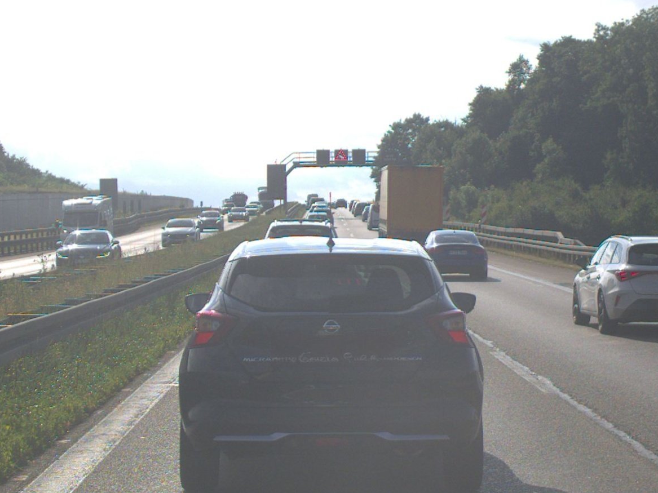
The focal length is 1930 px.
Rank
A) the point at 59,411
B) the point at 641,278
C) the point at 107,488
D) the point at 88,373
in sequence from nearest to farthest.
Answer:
the point at 107,488
the point at 59,411
the point at 88,373
the point at 641,278

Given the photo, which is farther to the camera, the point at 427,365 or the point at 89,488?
the point at 89,488

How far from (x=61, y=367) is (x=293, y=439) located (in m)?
6.48

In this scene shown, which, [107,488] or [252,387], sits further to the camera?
[107,488]

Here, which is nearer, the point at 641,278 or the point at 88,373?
the point at 88,373

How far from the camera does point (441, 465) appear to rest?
1090 centimetres

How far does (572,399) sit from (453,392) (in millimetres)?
6947

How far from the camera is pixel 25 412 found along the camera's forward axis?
1319cm

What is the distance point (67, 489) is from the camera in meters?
11.2

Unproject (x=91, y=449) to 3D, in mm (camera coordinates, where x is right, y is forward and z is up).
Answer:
(-1623, 13195, -1382)

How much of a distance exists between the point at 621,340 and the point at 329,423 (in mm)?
16437

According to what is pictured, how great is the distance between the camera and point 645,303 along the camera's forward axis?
27.1 meters

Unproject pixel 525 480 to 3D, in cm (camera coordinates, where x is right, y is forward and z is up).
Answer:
(120, 1175, -141)

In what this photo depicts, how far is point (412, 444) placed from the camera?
10414mm

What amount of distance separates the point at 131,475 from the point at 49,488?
2.46 ft

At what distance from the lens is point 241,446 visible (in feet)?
34.4

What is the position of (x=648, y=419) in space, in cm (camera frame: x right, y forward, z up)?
(256, 1552, -138)

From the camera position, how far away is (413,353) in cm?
1051

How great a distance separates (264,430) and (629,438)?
476 centimetres

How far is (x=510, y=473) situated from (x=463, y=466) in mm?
341

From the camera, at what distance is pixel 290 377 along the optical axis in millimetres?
10267

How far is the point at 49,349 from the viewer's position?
1660 cm

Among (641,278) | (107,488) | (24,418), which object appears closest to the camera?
(107,488)
